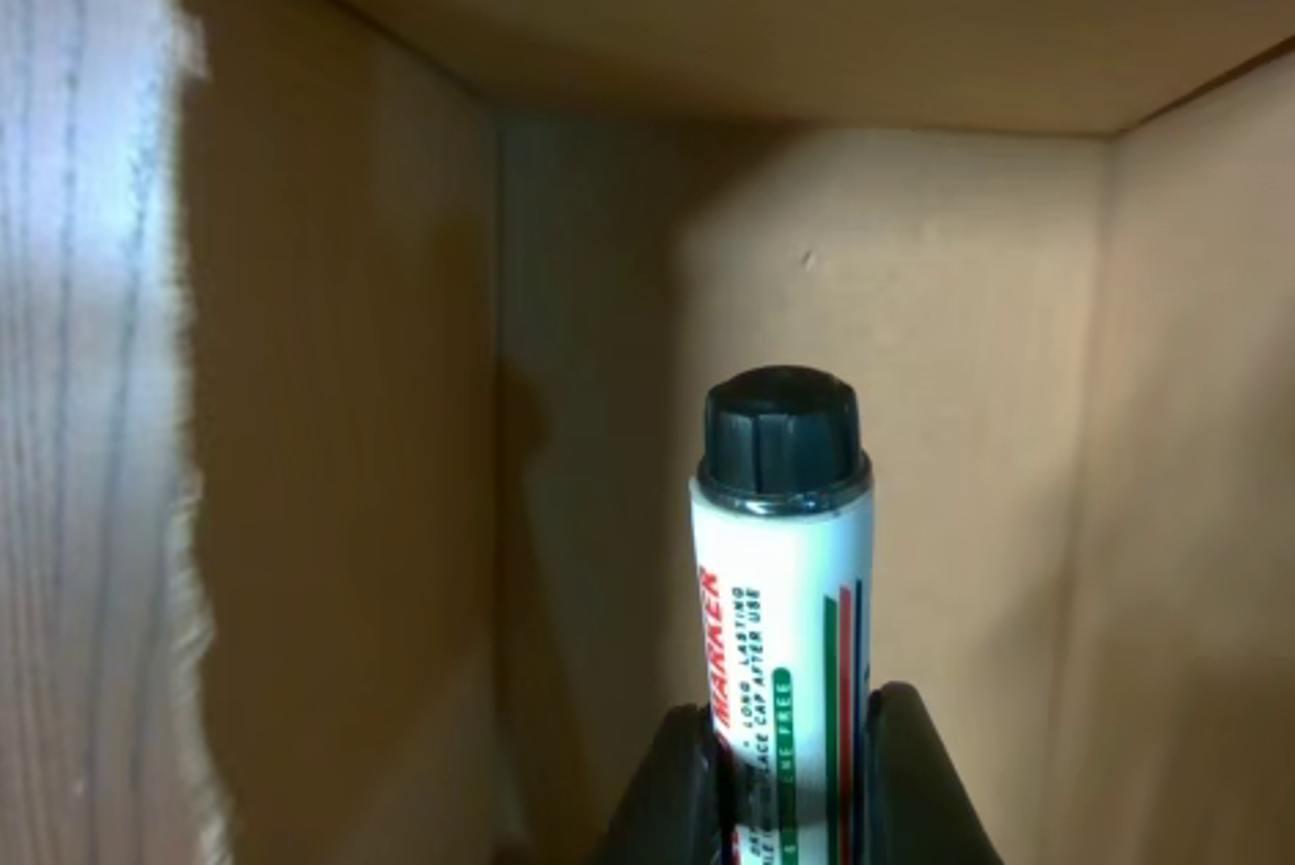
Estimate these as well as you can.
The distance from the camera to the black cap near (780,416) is 6.8 centimetres.
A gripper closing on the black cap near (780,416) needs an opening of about 1.2 centimetres.
